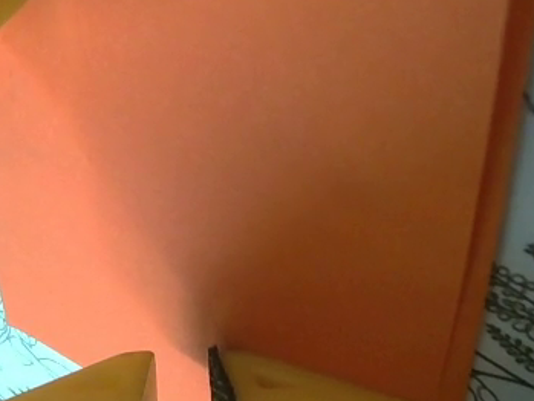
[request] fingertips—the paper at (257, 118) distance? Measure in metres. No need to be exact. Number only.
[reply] 0.05
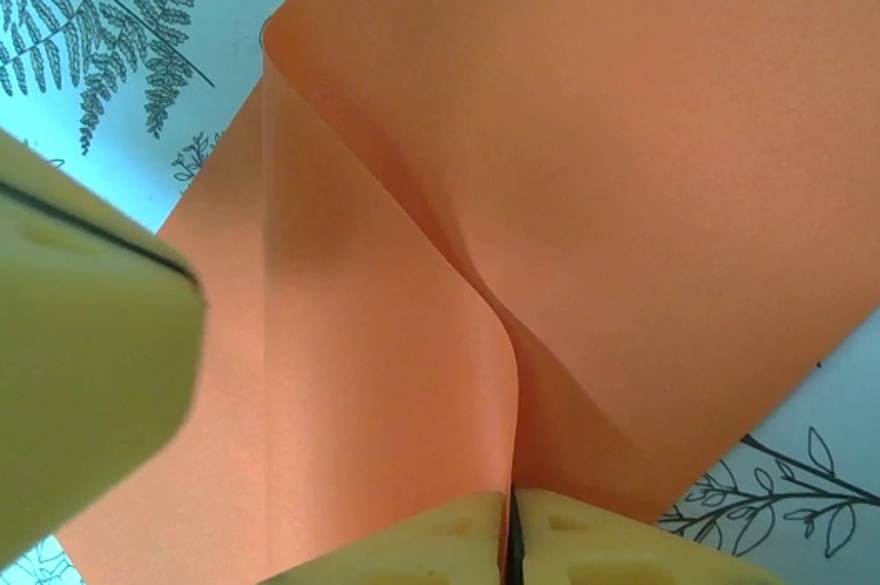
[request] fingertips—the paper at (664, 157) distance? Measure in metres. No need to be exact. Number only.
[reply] 0.06
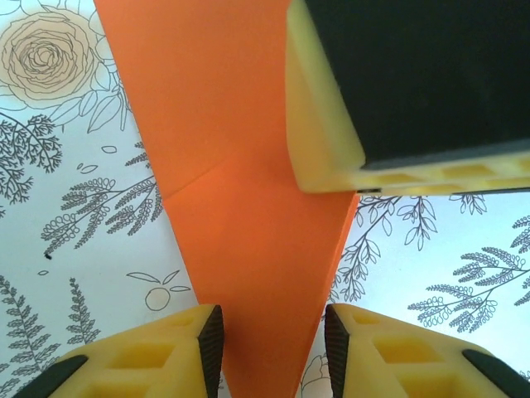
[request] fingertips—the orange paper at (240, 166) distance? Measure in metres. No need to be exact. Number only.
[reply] 0.05
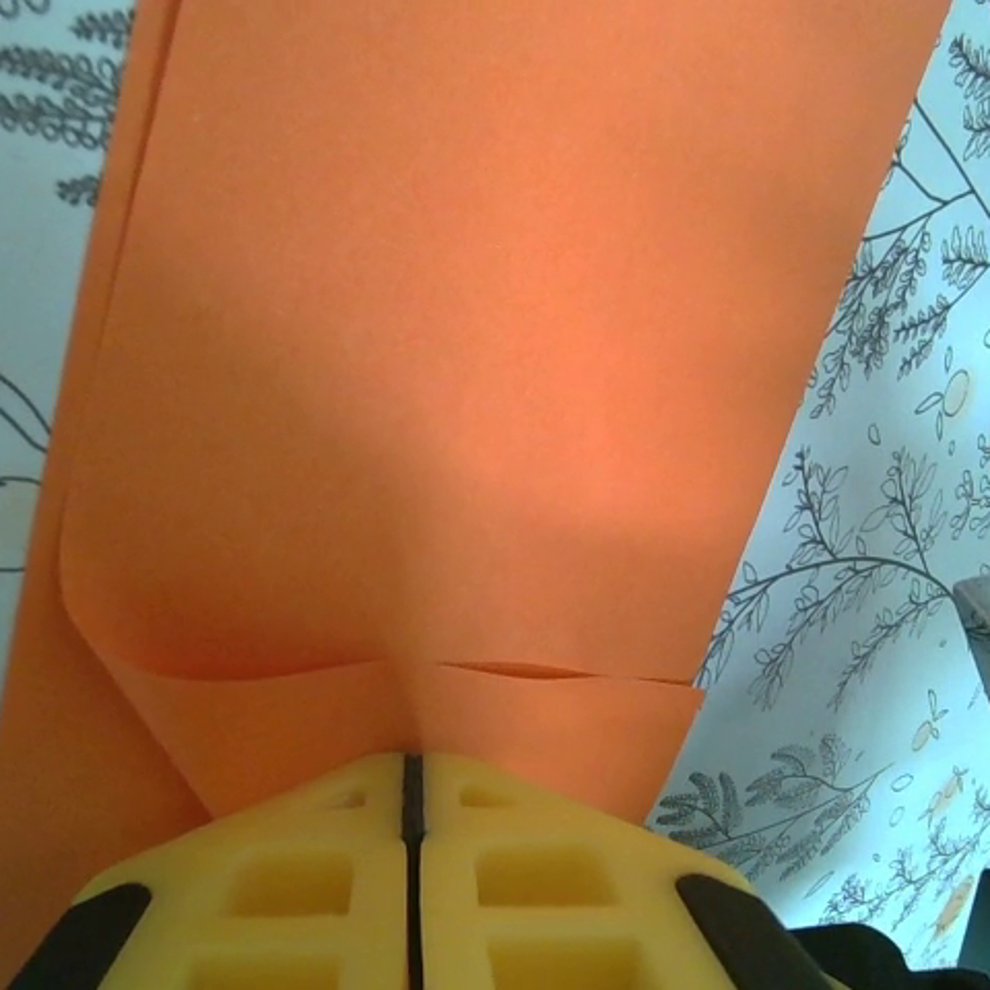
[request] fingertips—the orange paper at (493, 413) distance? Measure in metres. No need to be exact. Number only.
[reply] 0.04
